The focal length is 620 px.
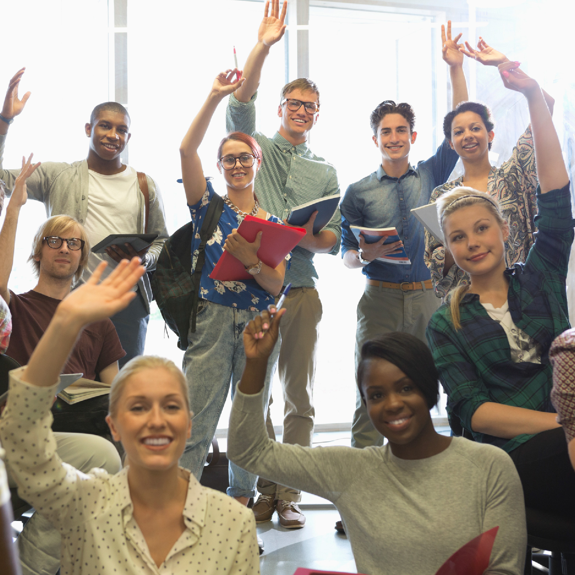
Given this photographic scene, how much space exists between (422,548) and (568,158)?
3.47m

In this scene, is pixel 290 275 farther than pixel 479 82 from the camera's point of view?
No

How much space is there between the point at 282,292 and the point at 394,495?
134cm

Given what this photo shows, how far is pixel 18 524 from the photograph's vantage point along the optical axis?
2658 millimetres

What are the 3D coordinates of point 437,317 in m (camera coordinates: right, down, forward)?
(0.43, 0.08, 1.75)

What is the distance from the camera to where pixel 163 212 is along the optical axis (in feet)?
9.55

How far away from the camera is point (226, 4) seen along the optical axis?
3.79 m

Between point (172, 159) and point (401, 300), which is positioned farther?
point (172, 159)

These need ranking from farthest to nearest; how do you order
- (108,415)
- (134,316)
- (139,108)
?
(139,108) > (134,316) > (108,415)

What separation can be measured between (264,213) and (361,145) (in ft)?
6.16

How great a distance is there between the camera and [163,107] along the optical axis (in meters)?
3.68

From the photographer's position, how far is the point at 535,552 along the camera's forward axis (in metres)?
2.29

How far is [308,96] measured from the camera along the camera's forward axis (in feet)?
9.40

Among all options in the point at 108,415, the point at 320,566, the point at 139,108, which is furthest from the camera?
the point at 139,108

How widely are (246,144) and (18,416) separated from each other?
1.56m

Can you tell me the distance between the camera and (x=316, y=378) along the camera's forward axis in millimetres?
4066

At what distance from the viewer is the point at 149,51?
3648mm

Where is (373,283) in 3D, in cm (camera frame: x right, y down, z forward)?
(40, -2, 288)

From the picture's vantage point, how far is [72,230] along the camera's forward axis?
2.26 metres

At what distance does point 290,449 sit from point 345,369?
2833 millimetres

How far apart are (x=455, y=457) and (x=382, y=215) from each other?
1.72 meters

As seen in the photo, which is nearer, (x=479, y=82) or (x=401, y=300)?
(x=401, y=300)

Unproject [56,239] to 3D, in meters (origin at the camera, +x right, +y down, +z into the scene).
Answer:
(-0.84, -0.17, 2.23)
